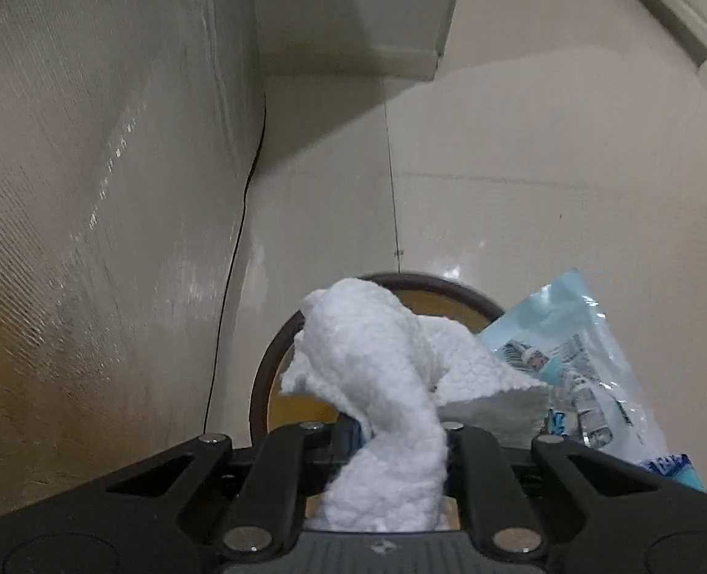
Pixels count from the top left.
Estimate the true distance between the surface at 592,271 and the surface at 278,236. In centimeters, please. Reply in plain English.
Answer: The distance is about 54.6 cm.
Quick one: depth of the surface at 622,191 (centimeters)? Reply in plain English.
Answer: Looks like 83.8 cm.
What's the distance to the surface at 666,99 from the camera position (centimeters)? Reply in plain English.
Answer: Looks like 105.9 cm.
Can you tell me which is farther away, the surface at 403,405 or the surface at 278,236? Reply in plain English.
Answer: The farther one is the surface at 278,236.
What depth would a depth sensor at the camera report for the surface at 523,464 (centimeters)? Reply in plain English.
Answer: 8.5 cm, roughly.
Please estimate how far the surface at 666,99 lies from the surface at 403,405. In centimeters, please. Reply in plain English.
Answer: 146.5 cm or so.
